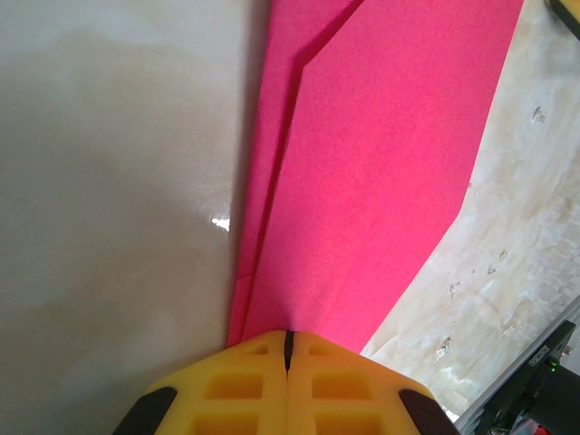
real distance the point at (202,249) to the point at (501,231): 15.4 centimeters
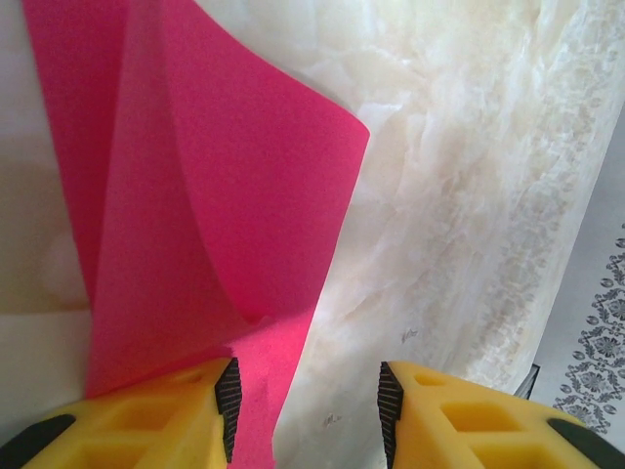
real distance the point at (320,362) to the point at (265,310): 4.0 centimeters
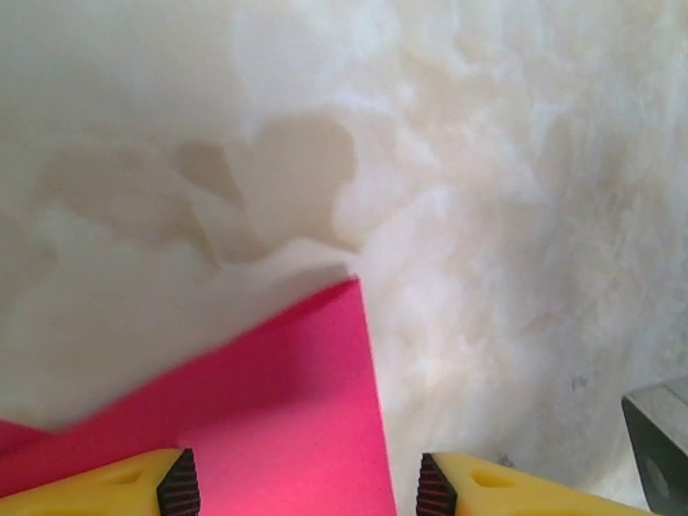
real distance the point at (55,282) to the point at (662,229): 25.6 centimeters
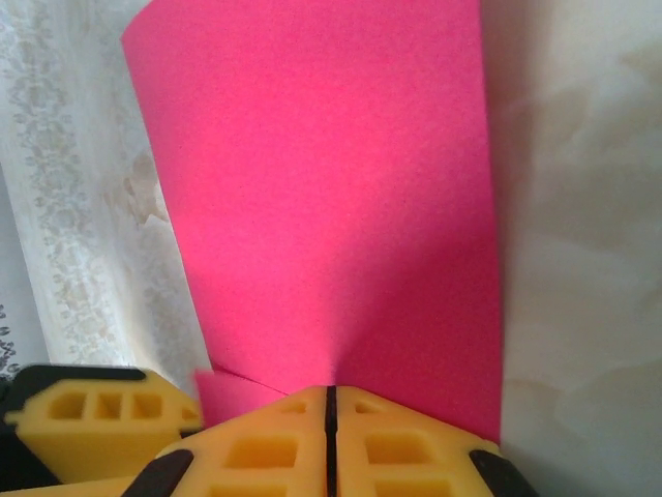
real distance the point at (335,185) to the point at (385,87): 2.2 centimeters
